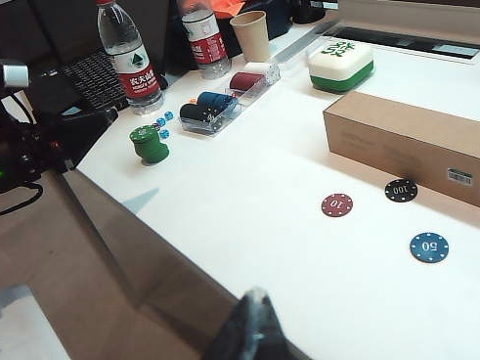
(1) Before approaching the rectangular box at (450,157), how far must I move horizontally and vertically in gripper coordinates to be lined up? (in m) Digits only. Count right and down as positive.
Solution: (0.170, 0.204)
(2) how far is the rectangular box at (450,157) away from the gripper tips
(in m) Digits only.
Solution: 0.430
